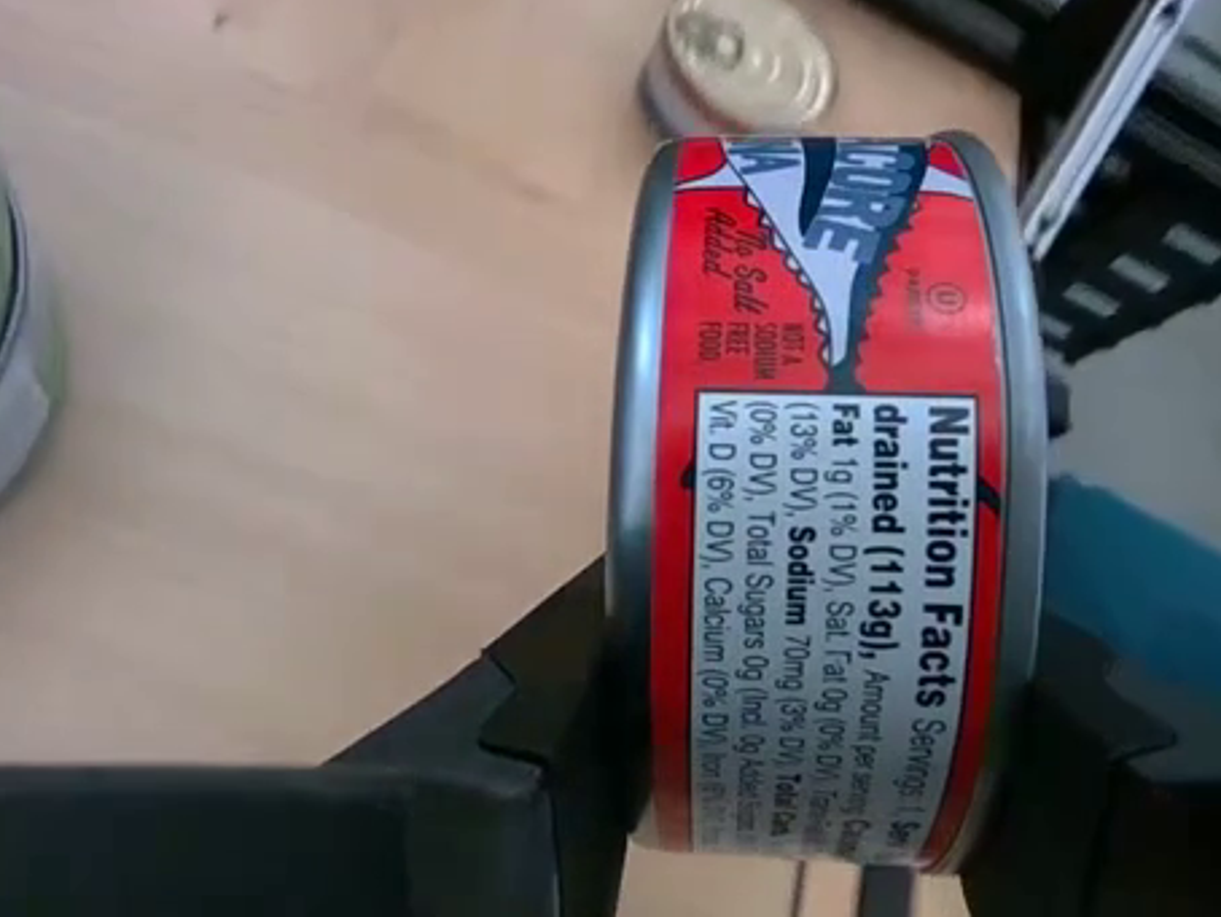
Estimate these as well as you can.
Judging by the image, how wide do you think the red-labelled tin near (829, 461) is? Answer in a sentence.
The red-labelled tin near (829, 461) is approximately 3.6 centimetres in width.
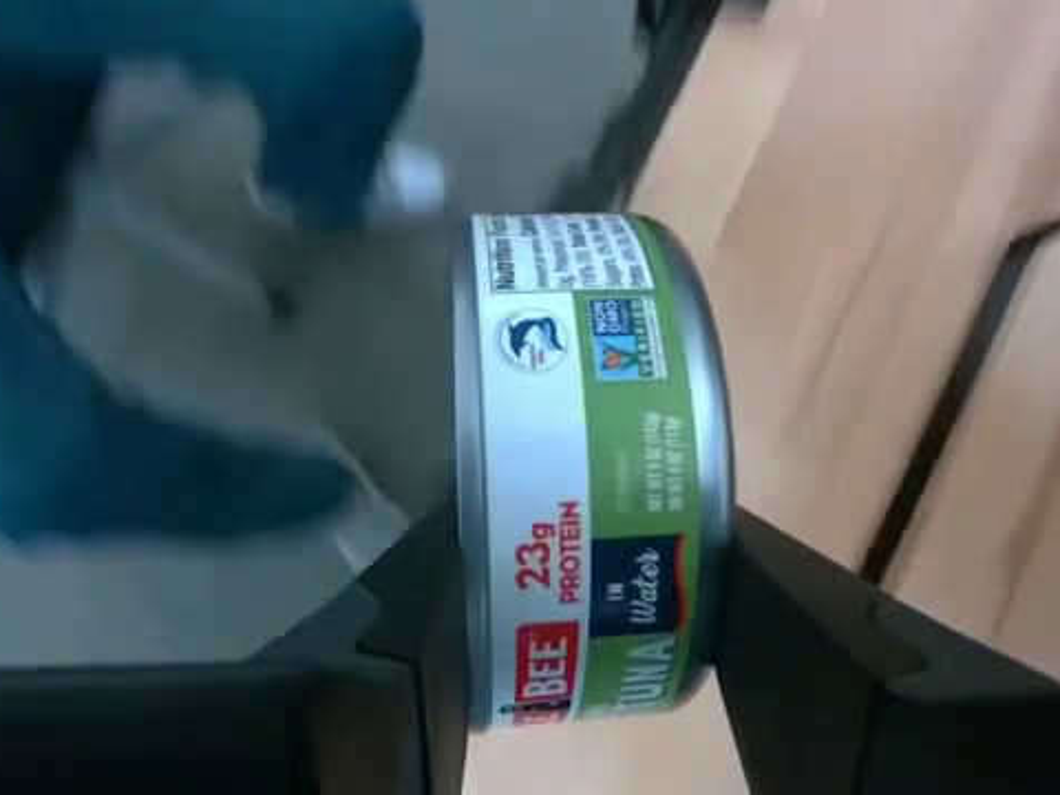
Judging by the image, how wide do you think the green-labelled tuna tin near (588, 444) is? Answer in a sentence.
The green-labelled tuna tin near (588, 444) is approximately 3.4 centimetres in width.
